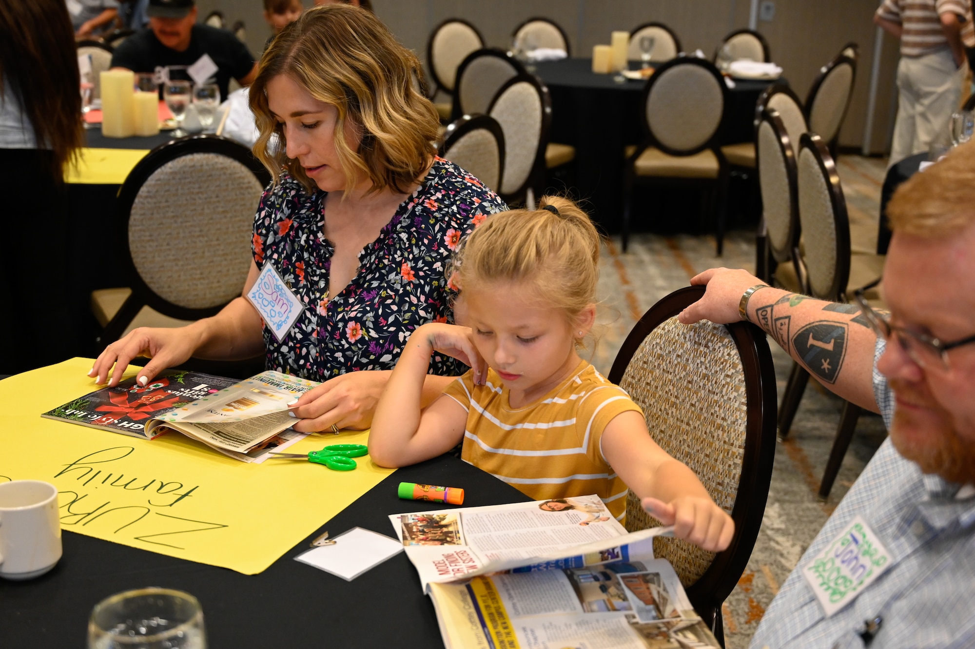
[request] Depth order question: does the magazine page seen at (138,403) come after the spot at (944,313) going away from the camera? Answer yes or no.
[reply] yes
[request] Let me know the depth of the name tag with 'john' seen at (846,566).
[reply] ~4.1 feet
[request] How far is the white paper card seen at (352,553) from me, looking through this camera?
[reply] ~4.3 feet
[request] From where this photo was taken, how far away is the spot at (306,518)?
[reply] ~4.5 feet
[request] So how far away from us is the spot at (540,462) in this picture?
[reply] ~5.1 feet
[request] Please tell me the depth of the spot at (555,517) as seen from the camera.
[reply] ~4.5 feet
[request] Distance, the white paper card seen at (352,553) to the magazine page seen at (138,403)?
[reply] ~1.6 feet
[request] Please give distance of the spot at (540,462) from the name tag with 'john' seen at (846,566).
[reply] ~1.4 feet
